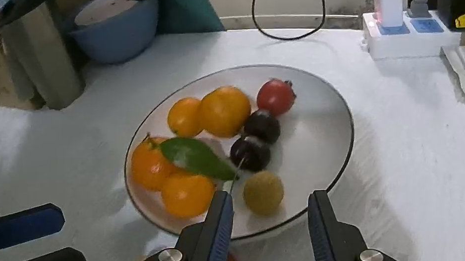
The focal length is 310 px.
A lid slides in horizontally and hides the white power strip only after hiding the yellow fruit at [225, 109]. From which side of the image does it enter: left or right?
Left
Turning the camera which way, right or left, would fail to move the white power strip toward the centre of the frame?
Left
